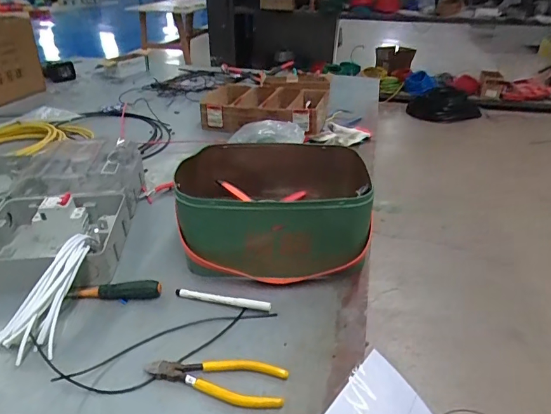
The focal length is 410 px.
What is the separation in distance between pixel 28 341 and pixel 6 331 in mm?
39

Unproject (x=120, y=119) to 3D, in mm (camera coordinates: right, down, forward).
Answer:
(-447, -253, 1180)

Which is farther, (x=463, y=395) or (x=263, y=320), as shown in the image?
(x=463, y=395)

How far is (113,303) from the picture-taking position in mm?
576

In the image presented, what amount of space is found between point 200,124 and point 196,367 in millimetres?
798

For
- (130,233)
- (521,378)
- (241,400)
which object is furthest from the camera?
(521,378)

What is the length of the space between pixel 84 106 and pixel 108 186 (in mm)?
725

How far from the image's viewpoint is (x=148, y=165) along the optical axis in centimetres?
101.8

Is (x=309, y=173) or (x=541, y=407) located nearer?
(x=309, y=173)

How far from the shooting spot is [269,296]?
0.59 meters

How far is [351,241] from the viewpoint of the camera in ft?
2.04

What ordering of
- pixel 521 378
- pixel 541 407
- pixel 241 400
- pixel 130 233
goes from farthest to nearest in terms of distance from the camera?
pixel 521 378
pixel 541 407
pixel 130 233
pixel 241 400

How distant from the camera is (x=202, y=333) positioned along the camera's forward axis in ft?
1.76

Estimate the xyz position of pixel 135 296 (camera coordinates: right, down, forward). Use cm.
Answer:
(-19.8, 12.6, 57.9)

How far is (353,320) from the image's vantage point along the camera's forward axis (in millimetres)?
554

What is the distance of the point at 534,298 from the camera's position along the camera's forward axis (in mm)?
1617

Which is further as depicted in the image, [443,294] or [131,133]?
[443,294]

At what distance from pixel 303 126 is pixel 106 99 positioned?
0.67 m

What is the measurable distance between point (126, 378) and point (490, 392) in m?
1.13

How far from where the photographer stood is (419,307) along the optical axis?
4.849 ft

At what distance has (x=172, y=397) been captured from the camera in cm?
45.5

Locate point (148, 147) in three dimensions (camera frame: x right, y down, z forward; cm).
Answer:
(-32.0, -15.0, 103.6)

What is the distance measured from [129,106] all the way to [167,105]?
0.393 ft
